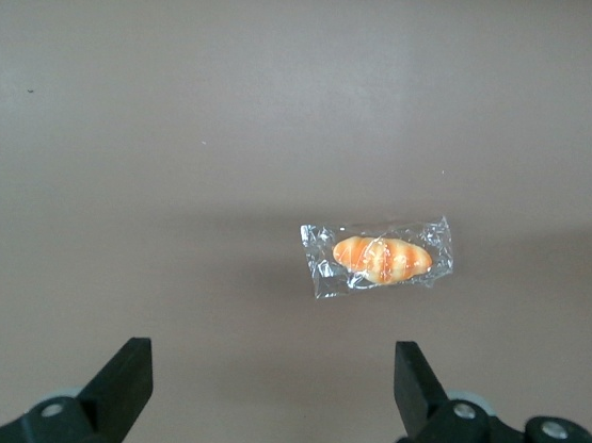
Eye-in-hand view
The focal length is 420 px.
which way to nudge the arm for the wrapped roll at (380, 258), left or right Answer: Right
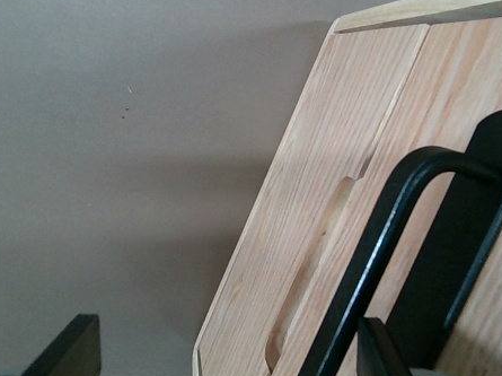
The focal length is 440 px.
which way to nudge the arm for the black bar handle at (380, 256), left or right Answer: Right
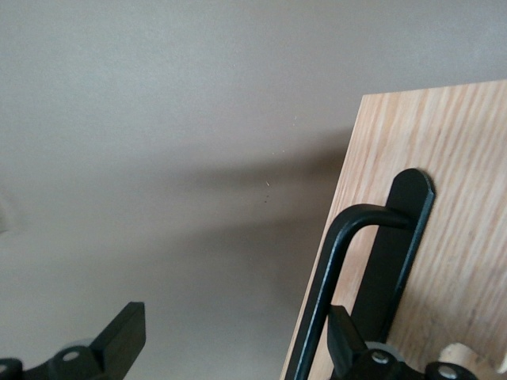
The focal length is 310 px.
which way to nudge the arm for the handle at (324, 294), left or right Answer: Right
